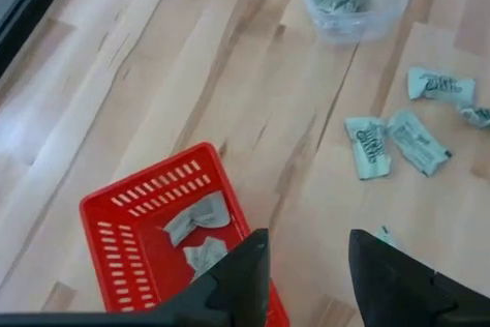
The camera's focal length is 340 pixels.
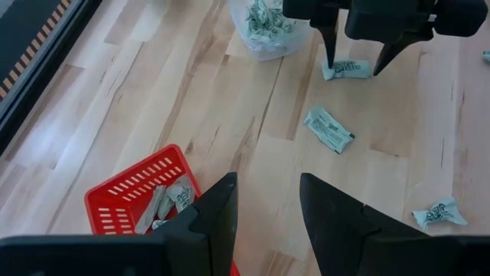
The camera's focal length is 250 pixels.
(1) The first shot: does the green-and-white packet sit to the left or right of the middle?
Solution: right
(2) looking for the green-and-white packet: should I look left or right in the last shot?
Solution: right
